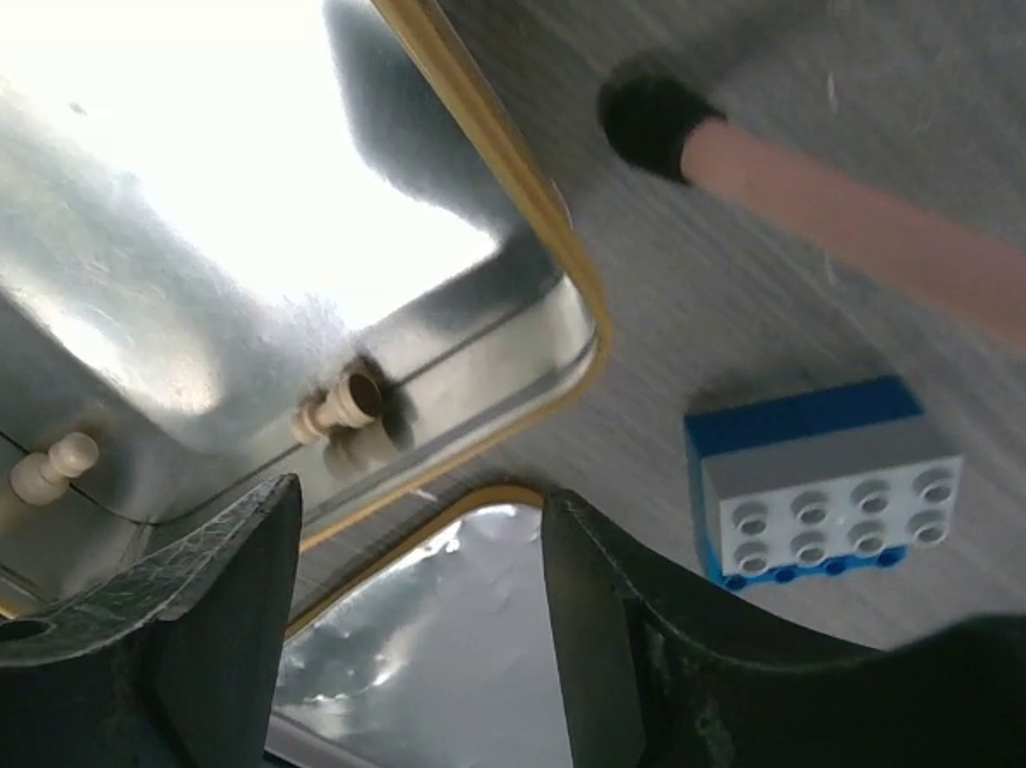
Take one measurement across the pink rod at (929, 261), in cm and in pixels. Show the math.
True size: about 1.3 cm
Edges: (912, 296), (950, 223)
Size in the image = sqrt((950 - 912)^2 + (296 - 223)^2) = 82 px
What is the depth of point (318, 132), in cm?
18.0
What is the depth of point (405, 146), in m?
0.183
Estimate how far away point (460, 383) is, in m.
0.208
